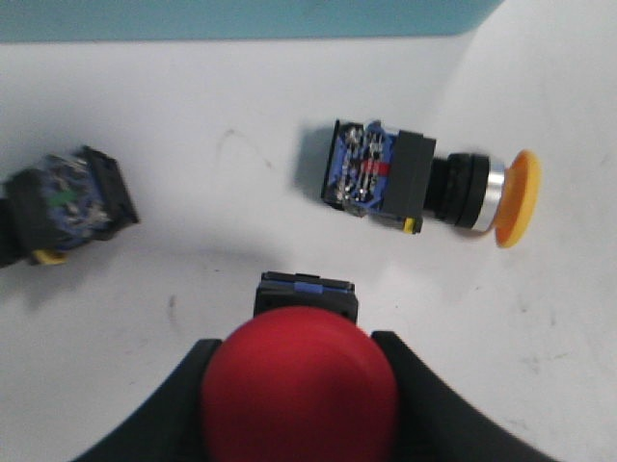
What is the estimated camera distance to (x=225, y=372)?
0.08 metres

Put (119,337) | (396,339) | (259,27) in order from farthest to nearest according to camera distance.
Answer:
(119,337) → (259,27) → (396,339)

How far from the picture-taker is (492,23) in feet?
0.72

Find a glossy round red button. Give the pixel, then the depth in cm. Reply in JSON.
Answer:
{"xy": [300, 390], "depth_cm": 8.0}

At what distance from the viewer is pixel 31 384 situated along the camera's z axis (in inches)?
8.97

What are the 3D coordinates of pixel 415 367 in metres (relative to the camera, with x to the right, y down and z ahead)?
(0.019, 0.028, 0.085)

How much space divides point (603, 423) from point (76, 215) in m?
0.25

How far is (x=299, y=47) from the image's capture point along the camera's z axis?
0.22 m

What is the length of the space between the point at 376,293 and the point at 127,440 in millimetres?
165

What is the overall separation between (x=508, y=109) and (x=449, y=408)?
0.588 feet

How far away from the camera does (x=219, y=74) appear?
22.6 cm

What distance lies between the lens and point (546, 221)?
0.708 ft

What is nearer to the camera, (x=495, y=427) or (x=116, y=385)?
(x=495, y=427)

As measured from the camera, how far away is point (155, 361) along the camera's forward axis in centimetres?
22.5

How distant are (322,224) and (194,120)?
0.08m

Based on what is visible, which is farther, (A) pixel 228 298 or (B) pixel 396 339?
(A) pixel 228 298

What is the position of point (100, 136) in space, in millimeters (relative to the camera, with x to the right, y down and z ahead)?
(-100, -36, 229)

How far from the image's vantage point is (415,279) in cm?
21.8
